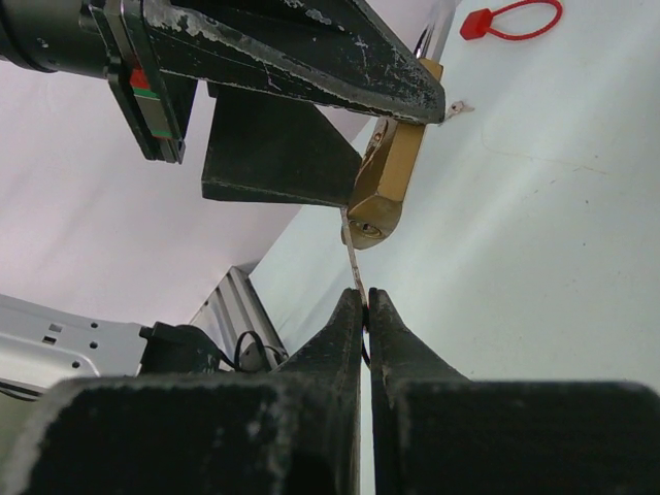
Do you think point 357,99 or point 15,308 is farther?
point 15,308

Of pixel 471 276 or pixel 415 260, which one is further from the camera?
pixel 415 260

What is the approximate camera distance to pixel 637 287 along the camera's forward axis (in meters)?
0.259

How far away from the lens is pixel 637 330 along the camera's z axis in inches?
9.75

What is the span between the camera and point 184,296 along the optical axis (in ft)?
2.388

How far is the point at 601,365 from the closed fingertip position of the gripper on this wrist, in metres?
0.192

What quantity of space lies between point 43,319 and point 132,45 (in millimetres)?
313

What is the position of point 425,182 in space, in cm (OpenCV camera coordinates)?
(10.4, -7.1, 47.7)

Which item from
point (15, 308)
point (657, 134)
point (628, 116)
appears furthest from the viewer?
point (15, 308)

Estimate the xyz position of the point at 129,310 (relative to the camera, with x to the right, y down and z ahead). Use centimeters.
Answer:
(-30.5, 9.7, 70.6)

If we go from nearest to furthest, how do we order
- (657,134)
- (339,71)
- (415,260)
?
(339,71)
(657,134)
(415,260)

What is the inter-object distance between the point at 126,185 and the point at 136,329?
31.0cm

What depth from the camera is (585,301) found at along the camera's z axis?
280 mm

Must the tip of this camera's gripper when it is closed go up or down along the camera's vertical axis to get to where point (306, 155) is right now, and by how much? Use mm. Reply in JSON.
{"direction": "up", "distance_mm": 57}

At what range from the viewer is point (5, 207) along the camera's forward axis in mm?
594

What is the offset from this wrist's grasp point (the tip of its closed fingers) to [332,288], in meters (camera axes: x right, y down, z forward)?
(-0.009, 0.028, 0.354)

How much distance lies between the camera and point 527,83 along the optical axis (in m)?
0.434

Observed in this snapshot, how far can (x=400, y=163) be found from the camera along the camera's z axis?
0.130m

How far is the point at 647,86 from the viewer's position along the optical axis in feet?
1.069

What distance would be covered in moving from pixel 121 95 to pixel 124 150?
527 millimetres

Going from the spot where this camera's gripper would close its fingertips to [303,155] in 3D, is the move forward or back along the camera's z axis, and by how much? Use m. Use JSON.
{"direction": "forward", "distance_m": 0.042}

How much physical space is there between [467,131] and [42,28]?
1.320 ft

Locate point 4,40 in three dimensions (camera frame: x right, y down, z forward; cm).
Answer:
(-10.4, -6.7, 15.2)

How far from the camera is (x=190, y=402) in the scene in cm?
3.5

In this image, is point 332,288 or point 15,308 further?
point 332,288

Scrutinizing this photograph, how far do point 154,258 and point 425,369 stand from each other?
2.187 feet

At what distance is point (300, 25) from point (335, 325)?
8.3 centimetres
